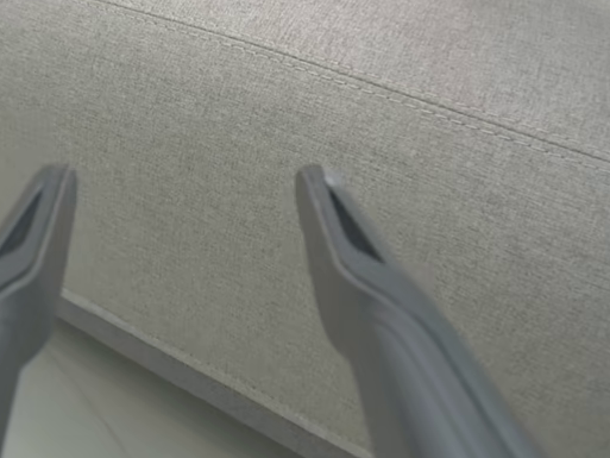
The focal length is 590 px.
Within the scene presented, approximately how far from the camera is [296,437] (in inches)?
16.55

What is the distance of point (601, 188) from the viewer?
26.6 cm

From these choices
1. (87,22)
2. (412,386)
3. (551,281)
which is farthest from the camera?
(87,22)

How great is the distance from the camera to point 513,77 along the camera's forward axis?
0.282 m

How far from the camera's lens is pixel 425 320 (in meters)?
0.077

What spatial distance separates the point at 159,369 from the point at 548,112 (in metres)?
0.323

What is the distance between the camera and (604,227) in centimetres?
26.7

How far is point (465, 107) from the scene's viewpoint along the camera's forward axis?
0.903 ft

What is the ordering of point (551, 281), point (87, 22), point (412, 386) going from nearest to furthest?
point (412, 386), point (551, 281), point (87, 22)

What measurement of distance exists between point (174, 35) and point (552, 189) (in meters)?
0.194

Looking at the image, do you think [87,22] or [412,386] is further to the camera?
[87,22]

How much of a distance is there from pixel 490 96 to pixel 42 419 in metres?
0.415

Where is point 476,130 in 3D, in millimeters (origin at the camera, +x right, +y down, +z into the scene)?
(76, -45, 273)

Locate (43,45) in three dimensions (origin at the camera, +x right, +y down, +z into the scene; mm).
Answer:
(-151, -106, 311)

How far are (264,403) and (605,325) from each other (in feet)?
0.670

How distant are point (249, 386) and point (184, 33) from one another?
0.225 meters

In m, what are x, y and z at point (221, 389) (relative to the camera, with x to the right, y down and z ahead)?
(-0.058, 0.110, 0.418)

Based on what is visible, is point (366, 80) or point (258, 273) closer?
point (366, 80)

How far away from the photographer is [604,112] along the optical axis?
275 mm

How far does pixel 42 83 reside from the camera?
0.318 metres

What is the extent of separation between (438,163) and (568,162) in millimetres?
53

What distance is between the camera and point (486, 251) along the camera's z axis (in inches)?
11.01
